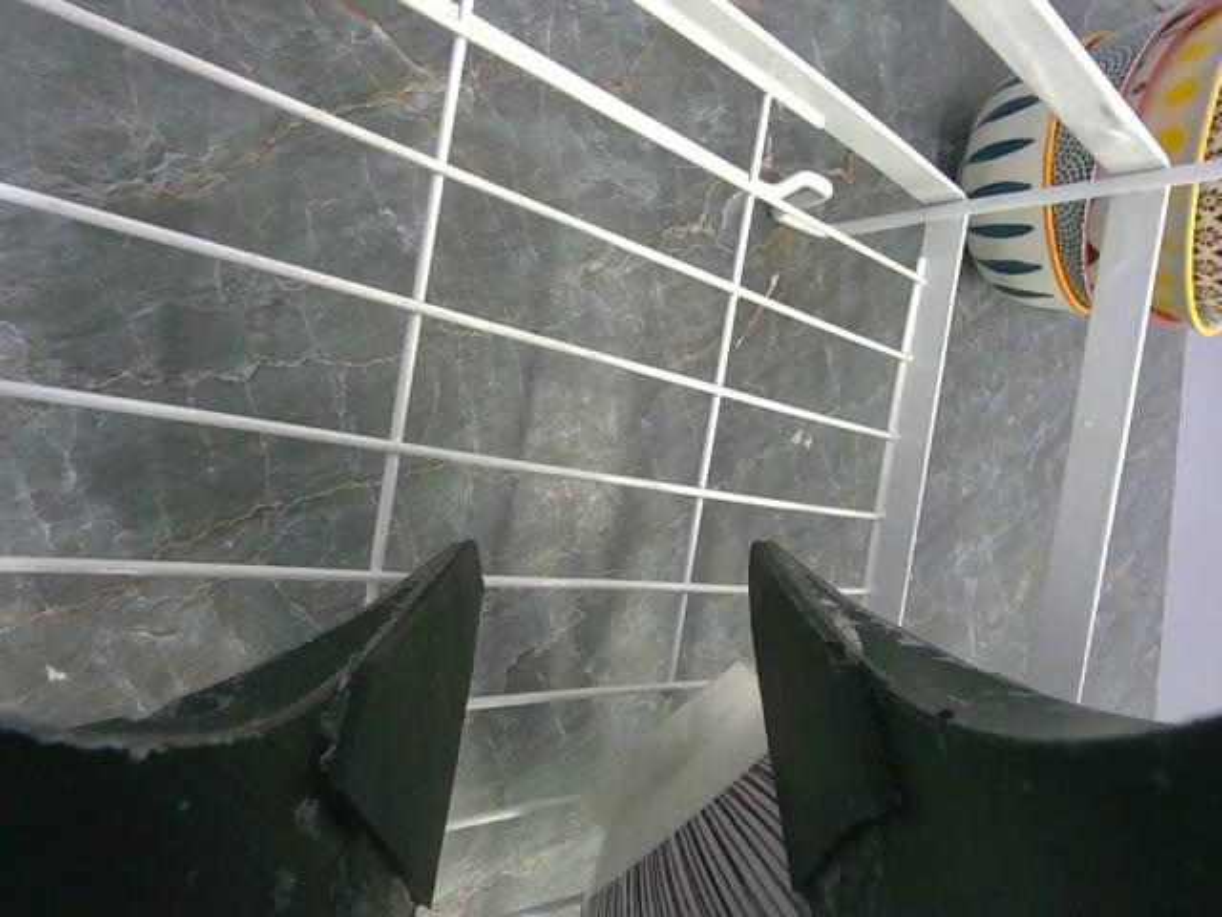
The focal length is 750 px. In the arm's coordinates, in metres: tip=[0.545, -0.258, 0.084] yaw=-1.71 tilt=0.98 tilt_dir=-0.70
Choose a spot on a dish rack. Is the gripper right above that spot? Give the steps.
Dish rack: at (1024, 33)
Spot straight below the gripper: (459, 510)
Error right in the image ≈ 0.073 m
Error up in the image ≈ 0.104 m
Image right, in the arm's axes = (cos(yaw), sin(yaw)) = (cos(-1.71), sin(-1.71)) = (-0.139, -0.990)
Image up, in the arm's axes = (-sin(yaw), cos(yaw)) = (0.990, -0.139)
Move = error right · image right + error up · image up = 0.073 · (-0.139, -0.990) + 0.104 · (0.990, -0.139) = (0.093, -0.087) m
New position = tip + move = (0.545, -0.258) + (0.093, -0.087) = (0.638, -0.345) m
Length of the move = √(0.093² + (-0.087)²) = 0.127 m
Lined up (within 0.02 m)? 0.127 ≥ 0.02, so no
